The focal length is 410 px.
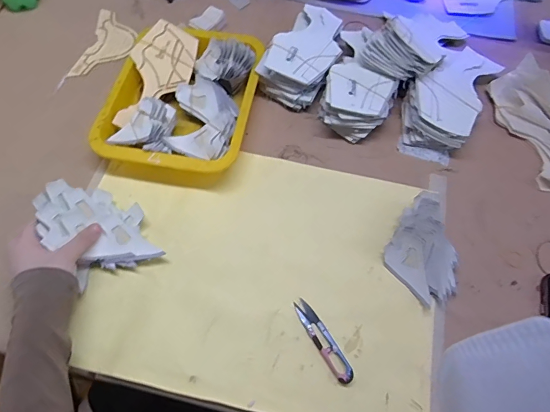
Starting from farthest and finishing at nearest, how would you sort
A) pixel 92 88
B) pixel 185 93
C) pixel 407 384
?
pixel 92 88, pixel 185 93, pixel 407 384

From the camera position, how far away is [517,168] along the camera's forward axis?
576 mm

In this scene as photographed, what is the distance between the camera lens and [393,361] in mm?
448

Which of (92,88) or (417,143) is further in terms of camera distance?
(92,88)

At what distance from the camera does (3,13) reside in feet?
2.267

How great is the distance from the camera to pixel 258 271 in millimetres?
498

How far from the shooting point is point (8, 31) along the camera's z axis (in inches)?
26.84

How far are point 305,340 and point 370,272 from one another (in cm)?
11.3

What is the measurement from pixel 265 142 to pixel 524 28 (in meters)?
0.515

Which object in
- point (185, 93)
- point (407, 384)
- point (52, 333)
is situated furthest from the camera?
point (185, 93)

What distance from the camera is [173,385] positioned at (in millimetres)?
427

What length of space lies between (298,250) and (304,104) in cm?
22.3

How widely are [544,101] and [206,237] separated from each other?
0.516m

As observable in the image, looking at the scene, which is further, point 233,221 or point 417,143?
point 417,143

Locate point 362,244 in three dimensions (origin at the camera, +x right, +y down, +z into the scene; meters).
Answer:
(0.109, 0.048, 0.517)

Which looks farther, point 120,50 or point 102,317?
point 120,50

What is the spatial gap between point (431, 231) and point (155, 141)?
1.183ft

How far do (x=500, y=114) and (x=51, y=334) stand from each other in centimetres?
64.4

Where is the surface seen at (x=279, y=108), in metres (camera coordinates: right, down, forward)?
(0.006, -0.146, 0.618)

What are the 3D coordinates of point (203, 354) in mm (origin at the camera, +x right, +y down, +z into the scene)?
(-77, 160, 448)

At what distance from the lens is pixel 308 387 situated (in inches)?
17.13

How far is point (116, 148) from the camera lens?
21.11 inches

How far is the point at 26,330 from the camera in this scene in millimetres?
381
